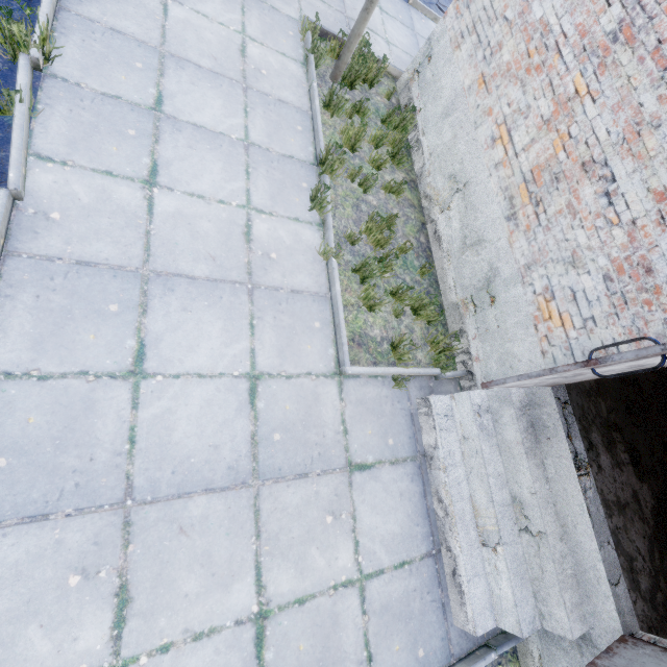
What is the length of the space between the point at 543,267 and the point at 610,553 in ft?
9.92

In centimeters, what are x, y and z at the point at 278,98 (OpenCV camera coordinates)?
(-78, -337, 478)

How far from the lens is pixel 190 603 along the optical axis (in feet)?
8.40

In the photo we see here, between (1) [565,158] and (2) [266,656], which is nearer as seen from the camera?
(2) [266,656]

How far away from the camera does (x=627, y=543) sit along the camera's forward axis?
3.51m

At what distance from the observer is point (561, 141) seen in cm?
378

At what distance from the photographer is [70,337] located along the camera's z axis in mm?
2715

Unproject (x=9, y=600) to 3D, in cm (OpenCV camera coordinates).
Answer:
(-207, 171, 213)

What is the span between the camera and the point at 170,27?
4.22 meters

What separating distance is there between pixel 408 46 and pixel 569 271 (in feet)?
22.1

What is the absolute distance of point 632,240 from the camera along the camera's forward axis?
10.4 feet

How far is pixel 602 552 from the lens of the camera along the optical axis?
10.7 ft

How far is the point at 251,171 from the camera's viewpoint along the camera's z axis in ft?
13.6

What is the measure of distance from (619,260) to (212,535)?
4502mm

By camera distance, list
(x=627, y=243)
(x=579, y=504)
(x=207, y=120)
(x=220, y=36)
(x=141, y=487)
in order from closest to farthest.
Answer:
(x=141, y=487), (x=627, y=243), (x=579, y=504), (x=207, y=120), (x=220, y=36)

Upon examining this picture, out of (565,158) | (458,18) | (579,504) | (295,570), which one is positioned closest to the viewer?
(295,570)

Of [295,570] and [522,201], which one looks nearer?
[295,570]

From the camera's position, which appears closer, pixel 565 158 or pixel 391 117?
pixel 565 158

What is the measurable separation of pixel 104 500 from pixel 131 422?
578 mm

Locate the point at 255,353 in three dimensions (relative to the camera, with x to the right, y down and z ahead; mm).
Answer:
(-799, 209, 3434)

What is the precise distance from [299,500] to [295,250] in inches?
109

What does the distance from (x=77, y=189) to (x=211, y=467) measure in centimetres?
283

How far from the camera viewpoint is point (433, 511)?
3887mm
